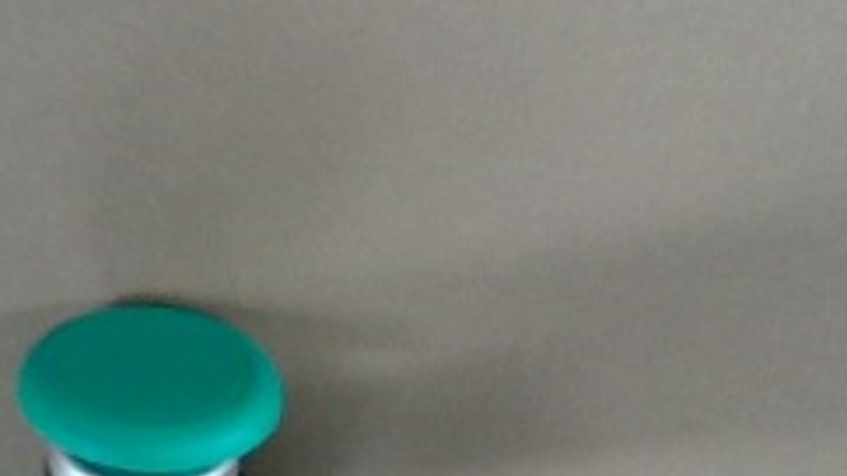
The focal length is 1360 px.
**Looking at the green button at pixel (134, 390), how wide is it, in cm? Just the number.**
4

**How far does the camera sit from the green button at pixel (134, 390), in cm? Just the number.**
19

